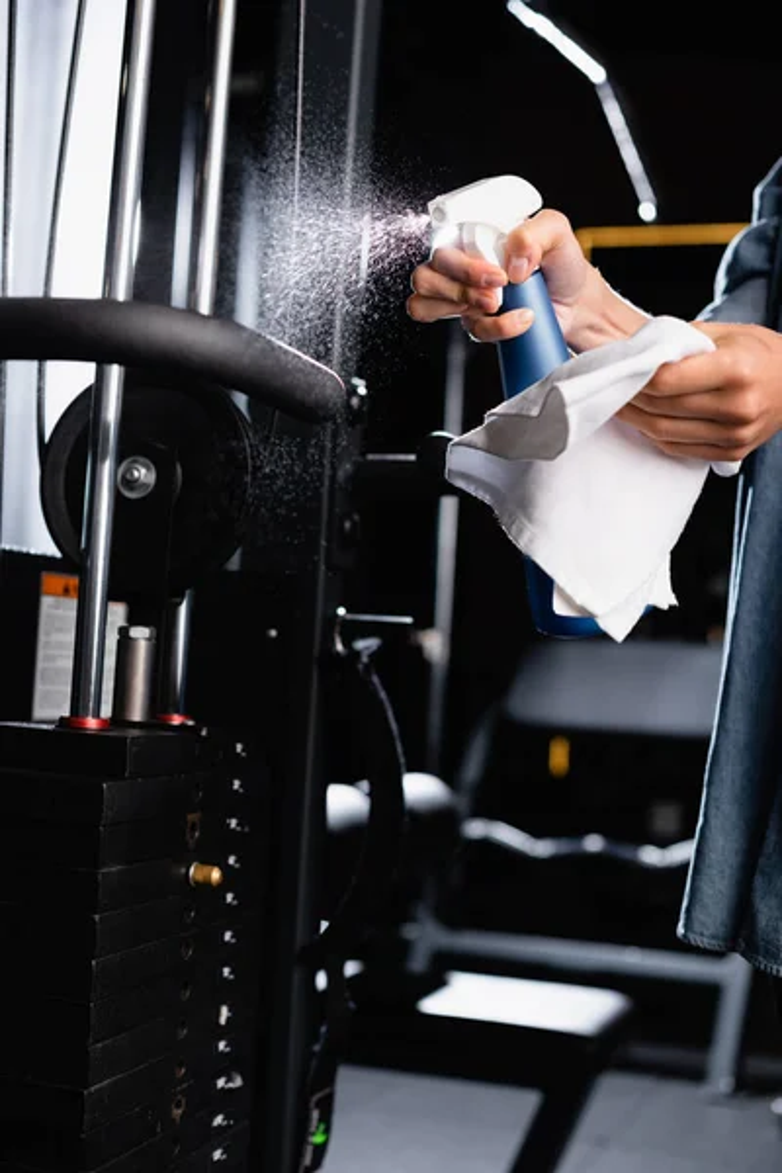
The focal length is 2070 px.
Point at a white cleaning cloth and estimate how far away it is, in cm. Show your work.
Position in the image: (591, 477)
Opposite edges: (587, 352), (614, 638)
Size in pixels = sqrt((614 - 587)^2 + (638 - 352)^2) = 287 px
Physical size ≈ 17.1 cm
Distance from the camera = focal length * physical size / size in pixels = 2070 * 17.1 / 287 = 123.3 cm
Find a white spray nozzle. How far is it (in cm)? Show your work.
Position in the image: (483, 214)
Opposite edges: (434, 231), (540, 194)
Size in pixels = sqrt((540 - 434)^2 + (231 - 194)^2) = 112 px
Physical size ≈ 6.6 cm
Distance from the camera = focal length * physical size / size in pixels = 2070 * 6.6 / 112 = 122.0 cm
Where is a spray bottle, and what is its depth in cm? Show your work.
Position in the image: (524, 352)
Opposite edges: (485, 180), (567, 638)
Size in pixels = sqrt((567 - 485)^2 + (638 - 180)^2) = 465 px
Physical size ≈ 27.4 cm
Distance from the camera = focal length * physical size / size in pixels = 2070 * 27.4 / 465 = 122.0 cm
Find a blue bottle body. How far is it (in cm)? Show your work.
Position in the image: (517, 380)
Opposite edges: (528, 278), (560, 638)
Size in pixels = sqrt((560 - 528)^2 + (638 - 278)^2) = 361 px
Physical size ≈ 22.3 cm
Distance from the camera = focal length * physical size / size in pixels = 2070 * 22.3 / 361 = 127.9 cm
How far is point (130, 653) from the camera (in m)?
1.401
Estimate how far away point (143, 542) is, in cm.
146.6
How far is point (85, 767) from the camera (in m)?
1.279
